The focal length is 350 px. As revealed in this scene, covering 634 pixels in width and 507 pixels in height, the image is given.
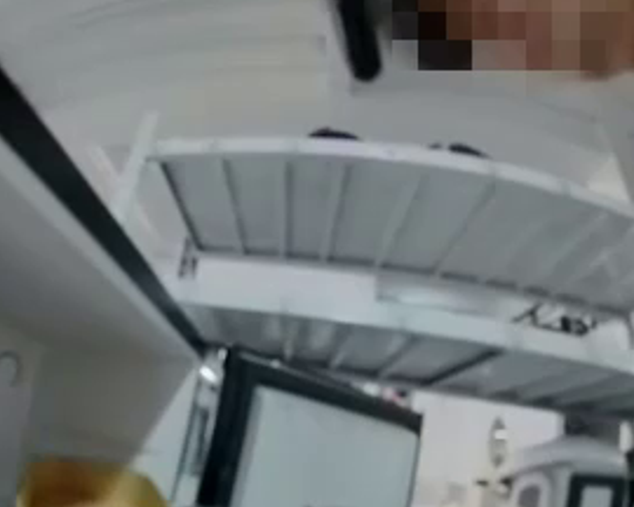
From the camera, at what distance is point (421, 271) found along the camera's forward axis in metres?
1.42

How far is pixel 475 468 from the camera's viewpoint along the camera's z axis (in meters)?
3.55

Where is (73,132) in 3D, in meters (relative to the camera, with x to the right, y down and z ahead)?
(-1.294, -0.780, 1.729)

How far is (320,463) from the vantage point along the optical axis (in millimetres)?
402

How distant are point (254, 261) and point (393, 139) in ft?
2.82

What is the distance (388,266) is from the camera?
4.643 ft

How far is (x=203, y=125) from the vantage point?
1.73 m

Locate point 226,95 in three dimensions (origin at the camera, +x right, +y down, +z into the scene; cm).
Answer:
(-40.0, -80.9, 176.5)

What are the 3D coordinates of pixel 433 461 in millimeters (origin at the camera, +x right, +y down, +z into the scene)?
(1382, 2085, 3548)

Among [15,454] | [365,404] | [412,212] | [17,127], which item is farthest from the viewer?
[412,212]

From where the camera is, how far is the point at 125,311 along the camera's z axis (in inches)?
8.08

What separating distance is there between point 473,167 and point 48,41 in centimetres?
194.7

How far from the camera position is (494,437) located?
146.13 inches

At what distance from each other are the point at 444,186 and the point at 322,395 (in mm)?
741

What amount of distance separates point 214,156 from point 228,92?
1.05 meters

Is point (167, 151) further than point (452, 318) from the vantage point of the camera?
Yes

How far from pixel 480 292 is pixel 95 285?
148.3cm

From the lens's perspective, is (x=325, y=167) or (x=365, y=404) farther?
(x=325, y=167)

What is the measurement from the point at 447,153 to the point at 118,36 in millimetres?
1575

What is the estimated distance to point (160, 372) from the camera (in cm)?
32.8

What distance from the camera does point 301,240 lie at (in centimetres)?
130.4

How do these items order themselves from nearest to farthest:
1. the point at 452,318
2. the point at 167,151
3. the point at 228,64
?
the point at 452,318, the point at 167,151, the point at 228,64
